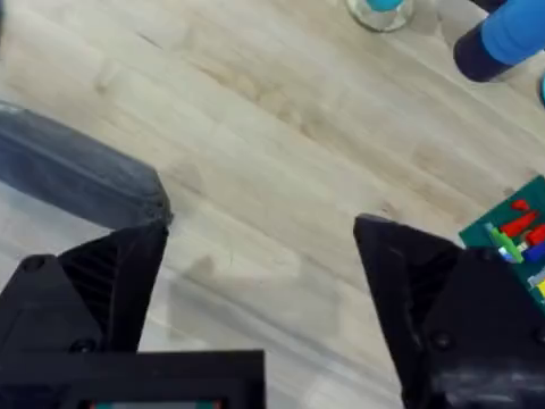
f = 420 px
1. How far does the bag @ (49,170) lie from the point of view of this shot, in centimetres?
37.7 centimetres
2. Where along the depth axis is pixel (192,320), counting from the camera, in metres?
0.466 metres
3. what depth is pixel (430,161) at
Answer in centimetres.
56.0 centimetres
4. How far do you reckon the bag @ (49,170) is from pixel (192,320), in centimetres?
21.8 centimetres
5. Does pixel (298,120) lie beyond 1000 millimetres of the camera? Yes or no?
no
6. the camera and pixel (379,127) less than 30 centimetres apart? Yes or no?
no
